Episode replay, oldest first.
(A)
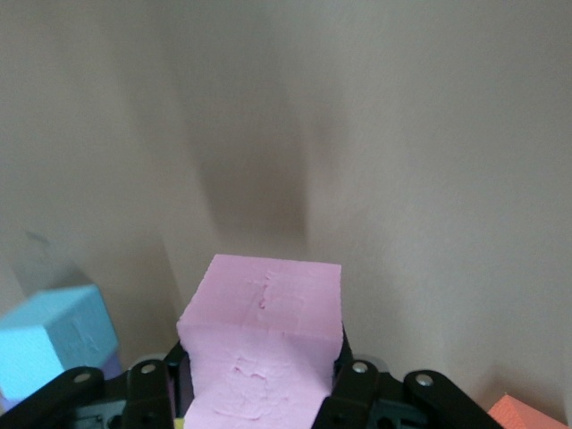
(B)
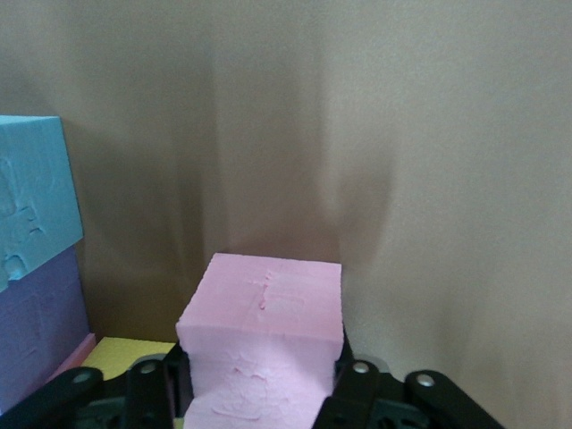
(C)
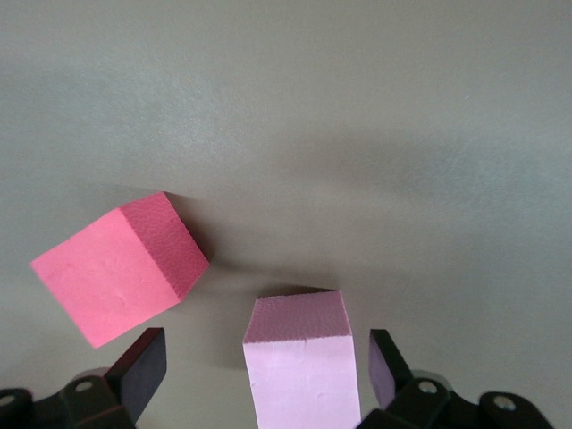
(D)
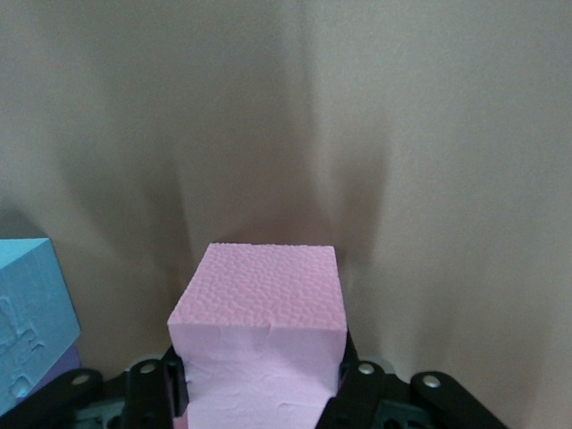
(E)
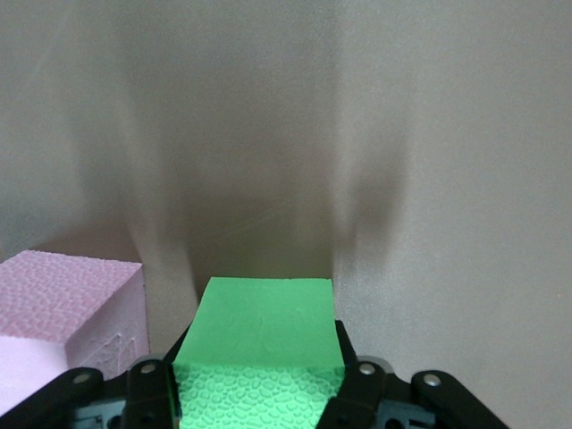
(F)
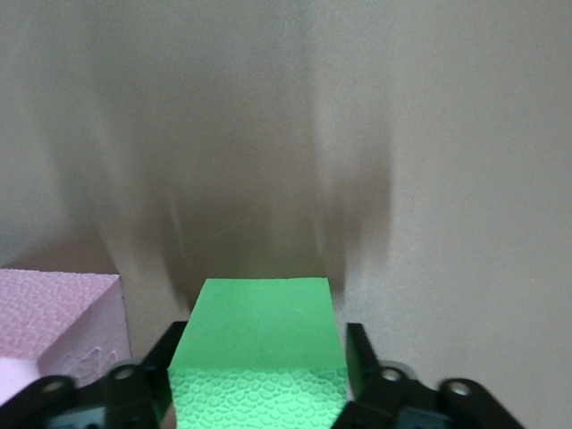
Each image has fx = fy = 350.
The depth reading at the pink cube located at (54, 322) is 133 millimeters.
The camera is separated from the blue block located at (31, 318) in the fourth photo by 162 millimeters.
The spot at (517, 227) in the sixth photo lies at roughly 159 millimeters from the camera.
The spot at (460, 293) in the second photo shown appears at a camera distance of 172 millimeters.
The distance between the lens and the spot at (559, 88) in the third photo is 211 millimeters.
